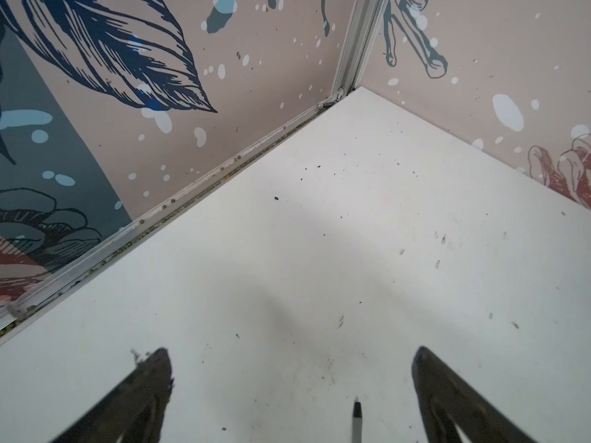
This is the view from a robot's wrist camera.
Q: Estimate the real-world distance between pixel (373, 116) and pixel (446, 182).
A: That's roughly 15.7 cm.
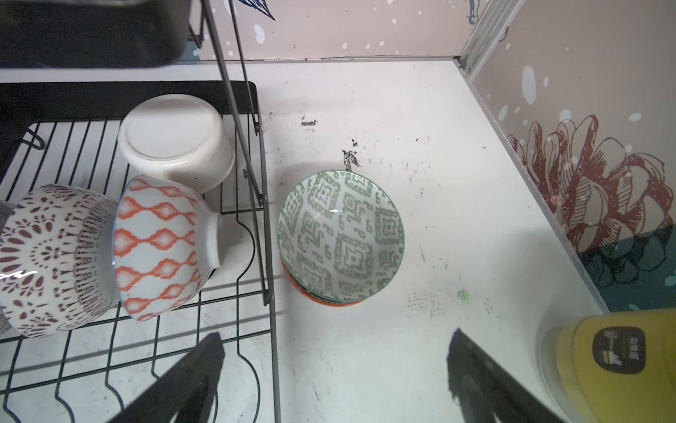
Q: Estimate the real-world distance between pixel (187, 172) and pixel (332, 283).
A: That's roughly 18.0 cm.
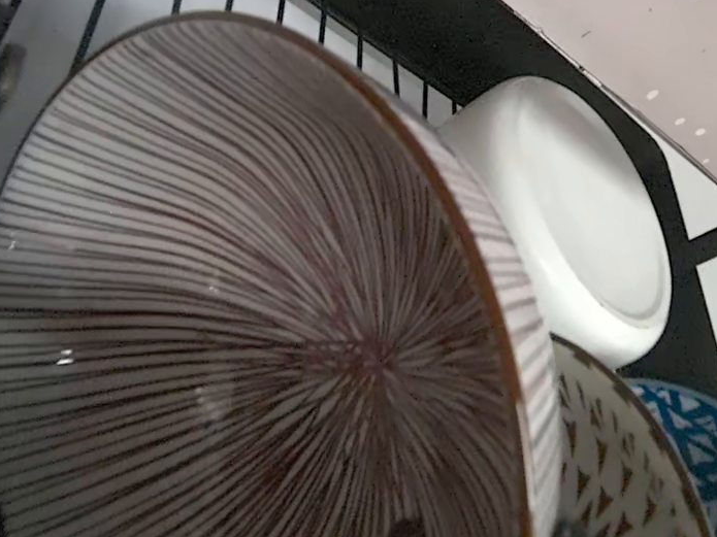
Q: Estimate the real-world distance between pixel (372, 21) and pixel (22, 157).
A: That's roughly 17.1 cm.
